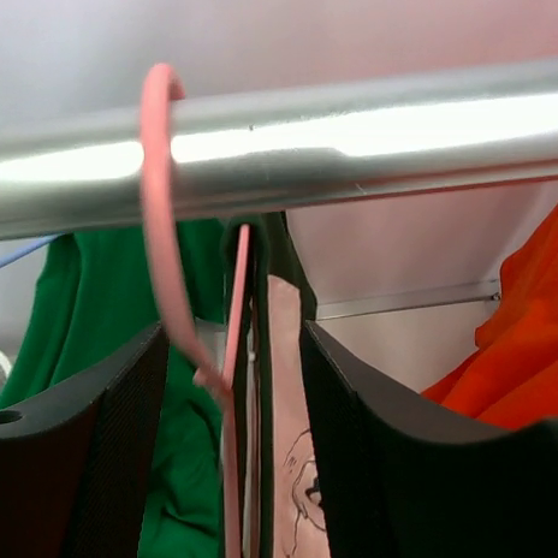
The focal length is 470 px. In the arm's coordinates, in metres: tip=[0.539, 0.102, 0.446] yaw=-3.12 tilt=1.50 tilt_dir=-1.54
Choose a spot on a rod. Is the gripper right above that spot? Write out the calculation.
Rod: pixel (528, 122)
Going straight down, the gripper lands at: (234, 325)
Offset right in the image ~ 0.061 m
Offset up in the image ~ -0.004 m
Image right, in the arm's axes = (cos(yaw), sin(yaw)) = (cos(-3.12), sin(-3.12)) = (-1.000, -0.022)
Image up, in the arm's axes = (-sin(yaw), cos(yaw)) = (0.022, -1.000)
Move = offset right * image right + offset up * image up = 0.061 * (-1.000, -0.022) + (-0.004) * (0.022, -1.000) = (-0.061, 0.003) m
Goal = tip + move = (0.539, 0.102) + (-0.061, 0.003) = (0.478, 0.105) m
Length of the move = sqrt((-0.061)**2 + 0.003**2) = 0.061 m
Lined up (within 0.02 m)? 0.061 >= 0.02, so no
